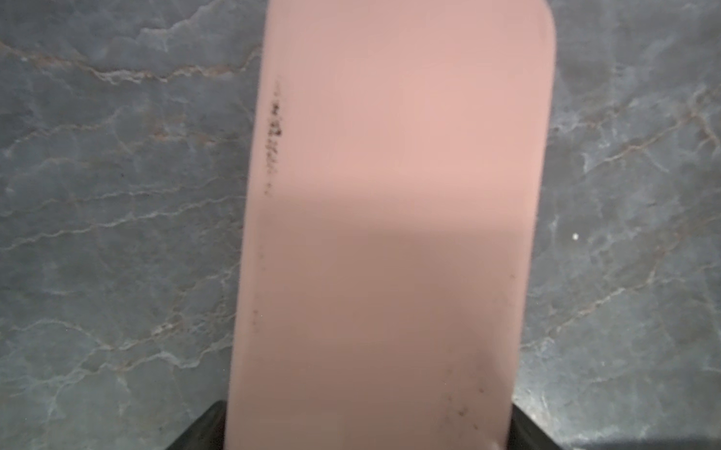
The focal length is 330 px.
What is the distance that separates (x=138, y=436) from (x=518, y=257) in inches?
4.91

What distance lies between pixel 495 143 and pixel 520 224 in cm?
1.9

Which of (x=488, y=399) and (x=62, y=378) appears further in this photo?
(x=62, y=378)

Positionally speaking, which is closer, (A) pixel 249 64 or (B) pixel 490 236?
(B) pixel 490 236

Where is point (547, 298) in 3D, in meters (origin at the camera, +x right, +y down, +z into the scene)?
(0.064, 0.024, 0.110)

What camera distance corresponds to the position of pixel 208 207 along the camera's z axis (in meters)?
0.102

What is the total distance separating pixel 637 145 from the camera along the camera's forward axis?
0.109 metres

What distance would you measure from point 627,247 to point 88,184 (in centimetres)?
17.6

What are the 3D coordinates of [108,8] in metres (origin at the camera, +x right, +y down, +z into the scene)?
(-0.074, -0.060, 0.097)

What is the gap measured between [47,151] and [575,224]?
168mm

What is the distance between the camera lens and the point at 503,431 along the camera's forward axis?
0.077 meters

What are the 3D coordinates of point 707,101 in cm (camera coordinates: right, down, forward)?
(11.9, -4.0, 11.0)

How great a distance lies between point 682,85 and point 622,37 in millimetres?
26

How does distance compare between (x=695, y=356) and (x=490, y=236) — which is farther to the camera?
(x=695, y=356)

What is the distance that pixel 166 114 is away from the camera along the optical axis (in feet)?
0.327

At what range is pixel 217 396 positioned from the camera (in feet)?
0.342

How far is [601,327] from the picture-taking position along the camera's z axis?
0.112m

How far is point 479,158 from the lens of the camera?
0.260 ft

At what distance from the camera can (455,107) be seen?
0.259 ft

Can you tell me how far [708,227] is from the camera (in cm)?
11.3

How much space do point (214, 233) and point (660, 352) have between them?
158 mm
